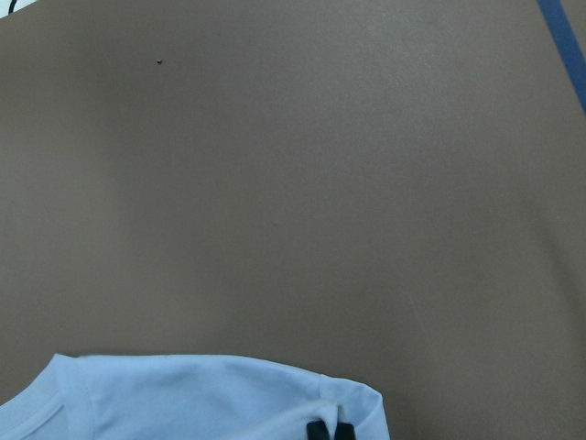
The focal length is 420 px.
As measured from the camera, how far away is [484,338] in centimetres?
21.7

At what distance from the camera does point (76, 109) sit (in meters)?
0.276

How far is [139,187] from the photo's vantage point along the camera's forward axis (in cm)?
26.2

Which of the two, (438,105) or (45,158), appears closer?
(438,105)

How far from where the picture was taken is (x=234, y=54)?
257mm

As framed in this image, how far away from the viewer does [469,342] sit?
21.8 cm

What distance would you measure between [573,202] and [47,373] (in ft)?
1.039

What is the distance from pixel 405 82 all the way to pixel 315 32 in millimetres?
61

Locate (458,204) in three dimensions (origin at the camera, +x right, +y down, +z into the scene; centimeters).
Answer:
(8.7, -0.7, 22.5)

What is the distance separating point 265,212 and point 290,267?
3.5 centimetres

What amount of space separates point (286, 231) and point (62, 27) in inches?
8.16

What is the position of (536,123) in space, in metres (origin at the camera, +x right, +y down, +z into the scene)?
(0.126, -0.050, 0.220)

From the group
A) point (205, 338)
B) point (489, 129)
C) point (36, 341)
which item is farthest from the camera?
point (36, 341)

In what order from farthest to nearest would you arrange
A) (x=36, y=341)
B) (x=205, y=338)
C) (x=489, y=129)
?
1. (x=36, y=341)
2. (x=205, y=338)
3. (x=489, y=129)

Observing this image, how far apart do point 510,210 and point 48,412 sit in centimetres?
29.4

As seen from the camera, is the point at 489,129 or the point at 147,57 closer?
the point at 489,129

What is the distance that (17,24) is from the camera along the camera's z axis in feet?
0.956

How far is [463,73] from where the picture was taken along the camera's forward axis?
23.0 cm

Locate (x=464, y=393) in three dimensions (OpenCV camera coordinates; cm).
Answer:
(8.7, 8.9, 21.6)

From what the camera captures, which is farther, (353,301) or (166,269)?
(166,269)

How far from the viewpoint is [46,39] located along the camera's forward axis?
0.285 metres

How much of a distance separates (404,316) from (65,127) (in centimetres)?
24.1

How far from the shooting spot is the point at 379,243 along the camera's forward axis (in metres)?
0.231
